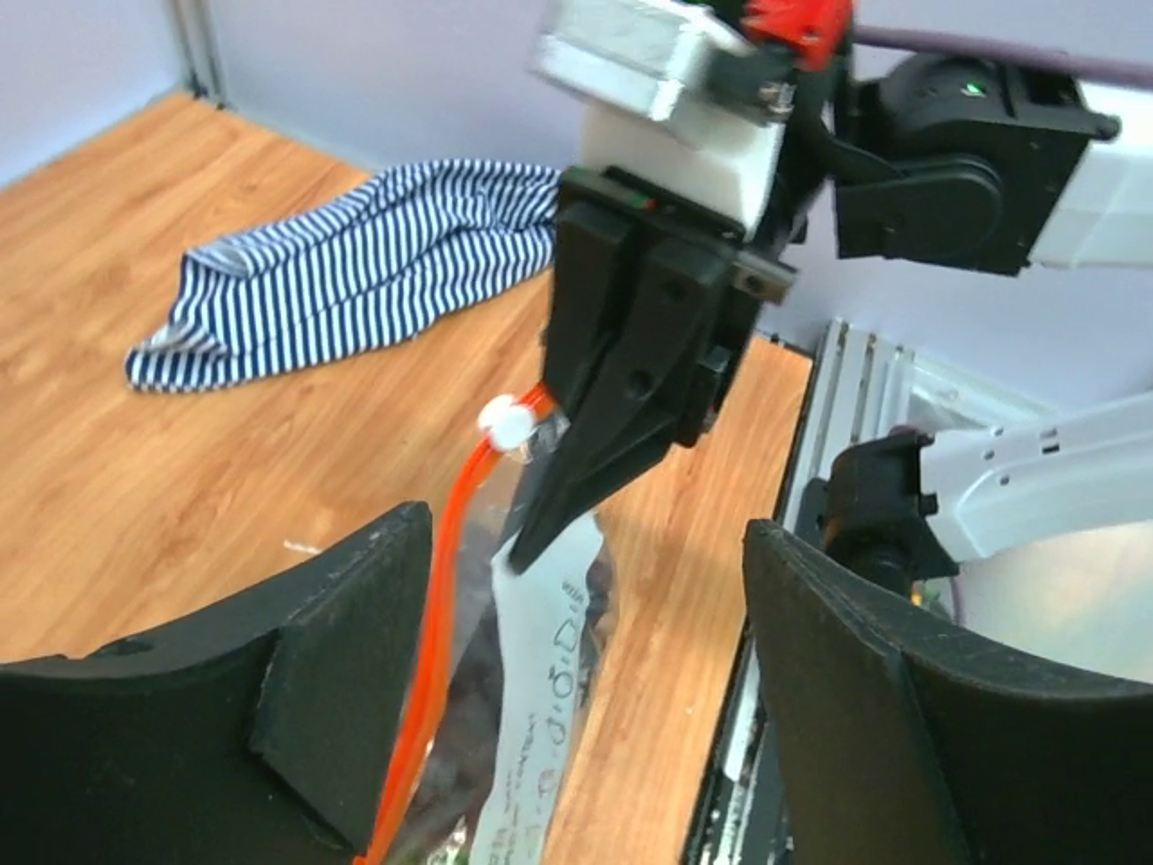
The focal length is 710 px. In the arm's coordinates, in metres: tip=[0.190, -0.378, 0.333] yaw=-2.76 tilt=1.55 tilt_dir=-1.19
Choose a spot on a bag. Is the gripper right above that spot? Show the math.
Bag: at (534, 629)
Where the gripper would land: (520, 709)
Gap right in the picture ≈ 0.002 m
Gap up in the picture ≈ 0.027 m
Picture right, in the arm's axes = (cos(yaw), sin(yaw)) = (cos(-2.76), sin(-2.76)) = (-0.928, -0.372)
Picture up, in the arm's axes = (-sin(yaw), cos(yaw)) = (0.372, -0.928)
Move = gap right × picture right + gap up × picture up = 0.002 × (-0.928, -0.372) + 0.027 × (0.372, -0.928) = (0.008, -0.026) m
Target = tip + move = (0.190, -0.378) + (0.008, -0.026) = (0.198, -0.404) m
Length of the move = √(0.008² + (-0.026)²) = 0.027 m
Lined up (within 0.02 m)? 0.027 ≥ 0.02, so no
